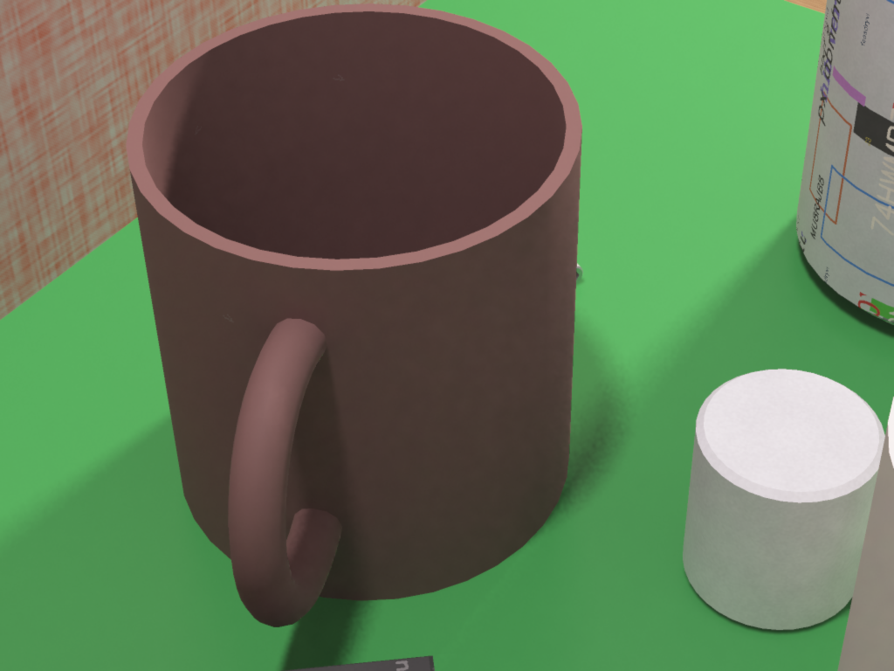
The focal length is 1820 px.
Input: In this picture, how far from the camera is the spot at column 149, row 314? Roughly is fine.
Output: approx. 17 inches
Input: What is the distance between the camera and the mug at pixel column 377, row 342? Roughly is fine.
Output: approx. 13 inches
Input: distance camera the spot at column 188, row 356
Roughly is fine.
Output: approx. 14 inches
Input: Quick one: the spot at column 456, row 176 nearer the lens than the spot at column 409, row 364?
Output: no
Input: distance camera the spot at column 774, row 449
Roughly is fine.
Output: approx. 14 inches
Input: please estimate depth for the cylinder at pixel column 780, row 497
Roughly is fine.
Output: approx. 13 inches
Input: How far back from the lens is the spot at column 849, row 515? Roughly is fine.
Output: approx. 14 inches
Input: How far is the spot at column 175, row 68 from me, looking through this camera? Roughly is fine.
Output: approx. 14 inches
